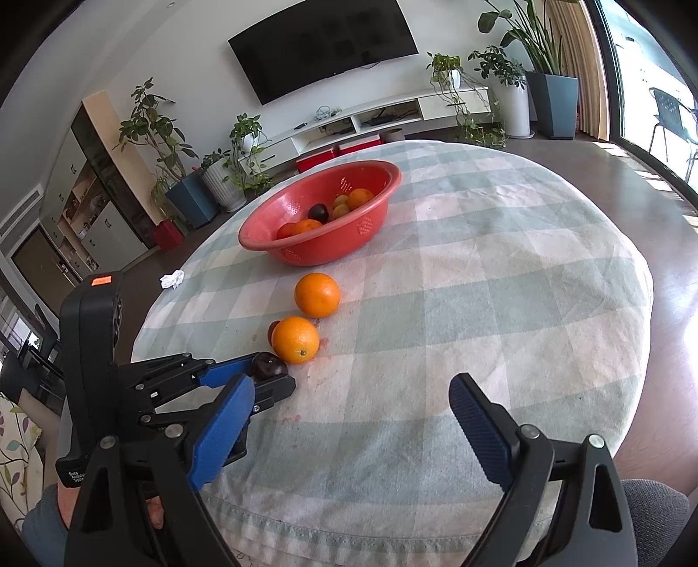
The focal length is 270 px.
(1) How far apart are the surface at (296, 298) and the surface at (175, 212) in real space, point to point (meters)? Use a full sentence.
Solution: The distance separating the surface at (296, 298) and the surface at (175, 212) is roughly 3.024 m.
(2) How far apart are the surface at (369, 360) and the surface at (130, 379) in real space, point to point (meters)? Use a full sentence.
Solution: The distance separating the surface at (369, 360) and the surface at (130, 379) is roughly 0.184 m.
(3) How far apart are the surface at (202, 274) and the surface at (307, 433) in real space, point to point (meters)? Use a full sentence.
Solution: The distance separating the surface at (202, 274) and the surface at (307, 433) is roughly 0.341 m.
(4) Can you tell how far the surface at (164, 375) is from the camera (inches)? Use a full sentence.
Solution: The estimated depth of the surface at (164, 375) from the camera is 6.3 in.
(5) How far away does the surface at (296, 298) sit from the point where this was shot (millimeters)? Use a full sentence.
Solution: In this image, the depth of the surface at (296, 298) is roughly 222 mm.
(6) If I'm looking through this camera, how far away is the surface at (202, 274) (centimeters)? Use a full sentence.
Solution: The distance between the lens and the surface at (202, 274) is 39.2 cm.
